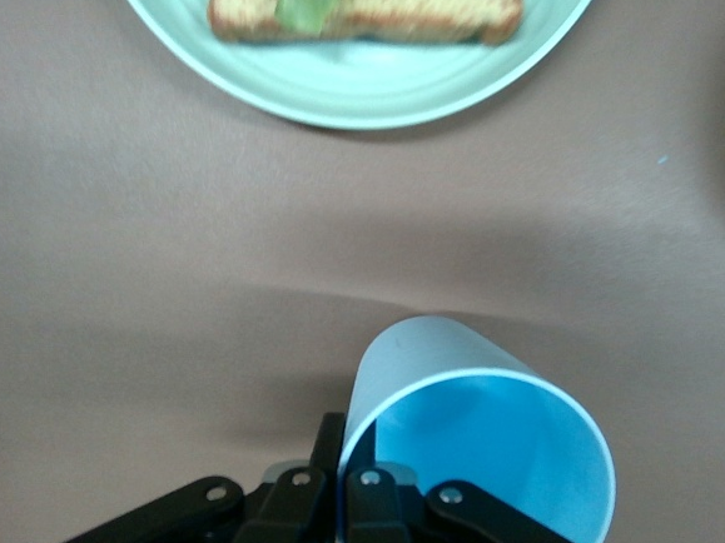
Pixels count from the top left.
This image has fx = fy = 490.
is the camera less than 0.4 m away from point <194, 354>
Return a boolean. -> true
Camera distance of point <706, 362>? (in m) A rough figure will do. -> approximately 0.22 m
how far away is point <36, 537> from point <148, 451>
(in m) A rough figure will do. -> approximately 0.07 m
